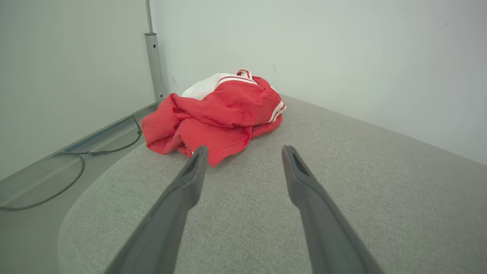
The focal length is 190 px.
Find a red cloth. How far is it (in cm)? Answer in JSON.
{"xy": [217, 122], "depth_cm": 25.2}
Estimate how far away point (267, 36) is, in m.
0.581
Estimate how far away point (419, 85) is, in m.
0.474
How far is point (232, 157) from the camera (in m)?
0.272
